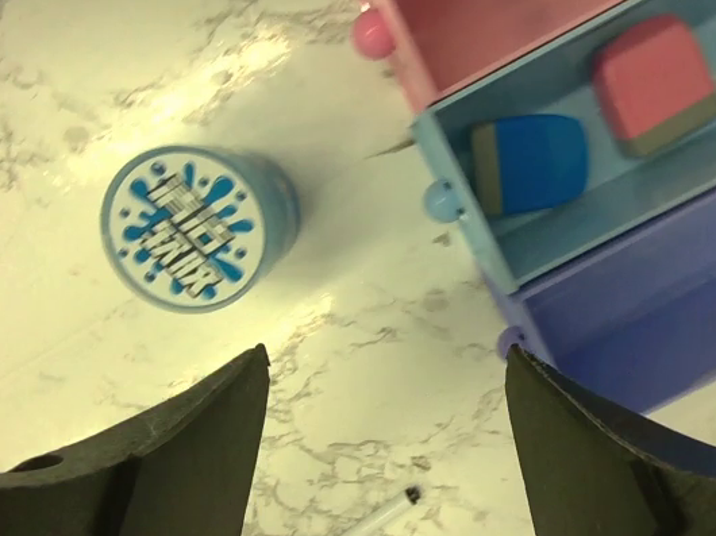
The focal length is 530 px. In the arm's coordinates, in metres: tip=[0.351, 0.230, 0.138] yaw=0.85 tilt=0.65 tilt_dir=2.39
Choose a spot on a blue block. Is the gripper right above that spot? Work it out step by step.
Blue block: pixel (530, 164)
Going straight down, the gripper lands at: (381, 277)
Error right in the picture ≈ 0.067 m
Error up in the picture ≈ 0.056 m
Picture right, in the arm's axes = (cos(yaw), sin(yaw)) = (cos(0.85), sin(0.85)) = (0.660, 0.751)
Picture up, in the arm's axes = (-sin(yaw), cos(yaw)) = (-0.751, 0.660)
Move = error right × picture right + error up × picture up = 0.067 × (0.660, 0.751) + 0.056 × (-0.751, 0.660) = (0.002, 0.087) m
New position = tip + move = (0.351, 0.230) + (0.002, 0.087) = (0.353, 0.317) m
Distance to move = √(0.002² + 0.087²) = 0.087 m
Lined up (within 0.02 m)? 0.087 ≥ 0.02, so no
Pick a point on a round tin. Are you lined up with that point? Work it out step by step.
Round tin: pixel (201, 228)
Going straight down, the gripper lands at: (381, 277)
Error right in the picture ≈ -0.067 m
Error up in the picture ≈ 0.033 m
Picture right, in the arm's axes = (cos(yaw), sin(yaw)) = (cos(0.85), sin(0.85)) = (0.660, 0.751)
Picture up, in the arm's axes = (-sin(yaw), cos(yaw)) = (-0.751, 0.660)
Move = error right × picture right + error up × picture up = -0.067 × (0.660, 0.751) + 0.033 × (-0.751, 0.660) = (-0.069, -0.029) m
New position = tip + move = (0.351, 0.230) + (-0.069, -0.029) = (0.282, 0.201) m
Distance to move = √((-0.069)² + (-0.029)²) = 0.075 m
Lined up (within 0.02 m)? 0.075 ≥ 0.02, so no
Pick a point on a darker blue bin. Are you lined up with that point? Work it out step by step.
Darker blue bin: pixel (692, 290)
Going straight down, the gripper lands at: (381, 277)
Error right in the picture ≈ 0.164 m
Error up in the picture ≈ -0.009 m
Picture right, in the arm's axes = (cos(yaw), sin(yaw)) = (cos(0.85), sin(0.85)) = (0.660, 0.751)
Picture up, in the arm's axes = (-sin(yaw), cos(yaw)) = (-0.751, 0.660)
Move = error right × picture right + error up × picture up = 0.164 × (0.660, 0.751) + (-0.009) × (-0.751, 0.660) = (0.115, 0.117) m
New position = tip + move = (0.351, 0.230) + (0.115, 0.117) = (0.466, 0.347) m
Distance to move = √(0.115² + 0.117²) = 0.164 m
Lined up (within 0.02 m)? 0.164 ≥ 0.02, so no
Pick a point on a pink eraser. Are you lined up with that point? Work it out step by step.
Pink eraser: pixel (654, 85)
Going straight down, the gripper lands at: (381, 277)
Error right in the picture ≈ 0.120 m
Error up in the picture ≈ 0.089 m
Picture right, in the arm's axes = (cos(yaw), sin(yaw)) = (cos(0.85), sin(0.85)) = (0.660, 0.751)
Picture up, in the arm's axes = (-sin(yaw), cos(yaw)) = (-0.751, 0.660)
Move = error right × picture right + error up × picture up = 0.120 × (0.660, 0.751) + 0.089 × (-0.751, 0.660) = (0.012, 0.149) m
New position = tip + move = (0.351, 0.230) + (0.012, 0.149) = (0.363, 0.379) m
Distance to move = √(0.012² + 0.149²) = 0.149 m
Lined up (within 0.02 m)? 0.149 ≥ 0.02, so no
